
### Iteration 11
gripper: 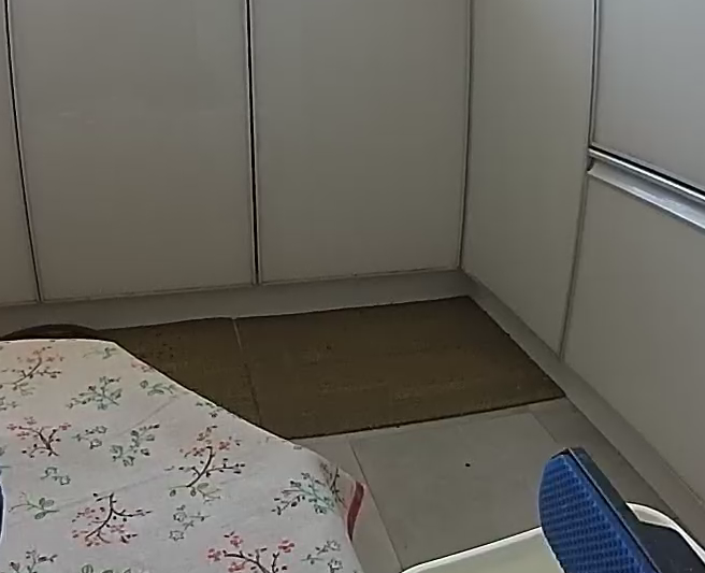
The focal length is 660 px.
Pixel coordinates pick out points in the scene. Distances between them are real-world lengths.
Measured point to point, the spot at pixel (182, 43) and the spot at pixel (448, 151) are 51.7 centimetres apart.
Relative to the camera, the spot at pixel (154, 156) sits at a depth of 106.9 centimetres.
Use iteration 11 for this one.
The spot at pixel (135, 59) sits 99.8 centimetres from the camera.

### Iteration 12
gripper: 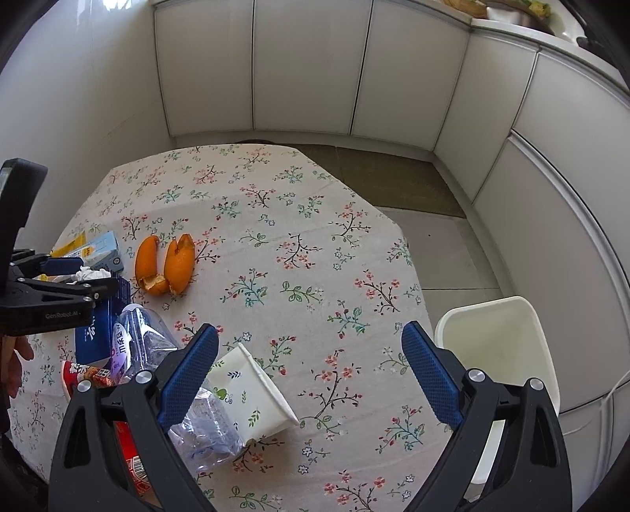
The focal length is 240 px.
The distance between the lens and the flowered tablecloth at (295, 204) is 34.0 centimetres.
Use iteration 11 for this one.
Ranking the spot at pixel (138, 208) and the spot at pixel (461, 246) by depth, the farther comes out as the spot at pixel (461, 246).

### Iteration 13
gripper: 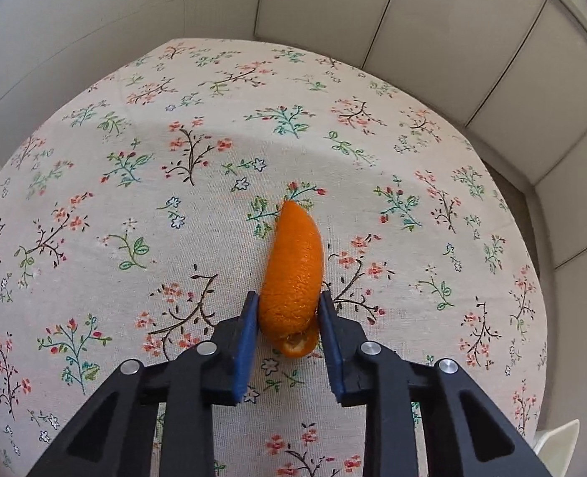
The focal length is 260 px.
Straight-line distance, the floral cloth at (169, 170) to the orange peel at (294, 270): 11.2 centimetres.
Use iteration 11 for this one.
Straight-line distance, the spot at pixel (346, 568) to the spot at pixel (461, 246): 97.2 centimetres.
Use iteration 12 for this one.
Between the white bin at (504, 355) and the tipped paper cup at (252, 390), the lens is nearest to the tipped paper cup.
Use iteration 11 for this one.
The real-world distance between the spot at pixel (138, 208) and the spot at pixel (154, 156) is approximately 9.6 centimetres.
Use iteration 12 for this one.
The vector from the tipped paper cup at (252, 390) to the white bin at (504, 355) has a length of 41.5 centimetres.
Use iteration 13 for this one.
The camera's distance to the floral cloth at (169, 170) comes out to 15.7 centimetres.
